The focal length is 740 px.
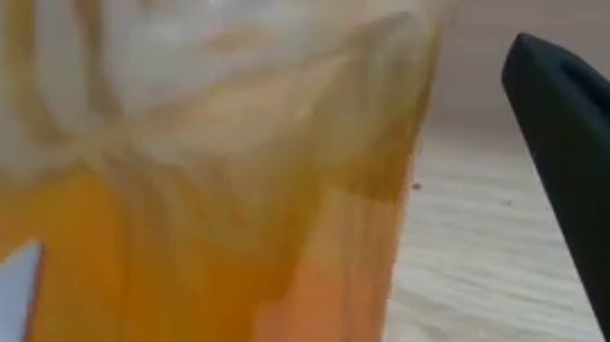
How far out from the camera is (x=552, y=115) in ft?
0.37

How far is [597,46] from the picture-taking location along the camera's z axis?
324 mm

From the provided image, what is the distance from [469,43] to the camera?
1.060ft

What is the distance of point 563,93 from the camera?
11.1 centimetres

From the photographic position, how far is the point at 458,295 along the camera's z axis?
0.22 meters

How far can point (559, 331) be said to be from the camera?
8.35 inches

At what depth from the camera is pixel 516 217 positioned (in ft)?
0.80

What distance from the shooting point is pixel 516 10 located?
0.35 meters

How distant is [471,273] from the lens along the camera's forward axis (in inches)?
8.91
